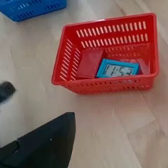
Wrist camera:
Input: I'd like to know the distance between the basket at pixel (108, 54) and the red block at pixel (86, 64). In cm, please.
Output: 4.3 cm
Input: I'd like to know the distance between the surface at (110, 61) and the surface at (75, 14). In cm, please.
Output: 16.9 cm
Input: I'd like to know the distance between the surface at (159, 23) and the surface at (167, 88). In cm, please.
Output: 13.3 cm
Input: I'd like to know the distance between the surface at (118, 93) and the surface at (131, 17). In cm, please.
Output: 12.0 cm
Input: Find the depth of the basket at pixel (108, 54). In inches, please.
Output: 15.2 in
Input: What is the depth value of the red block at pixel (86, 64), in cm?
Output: 37.8 cm
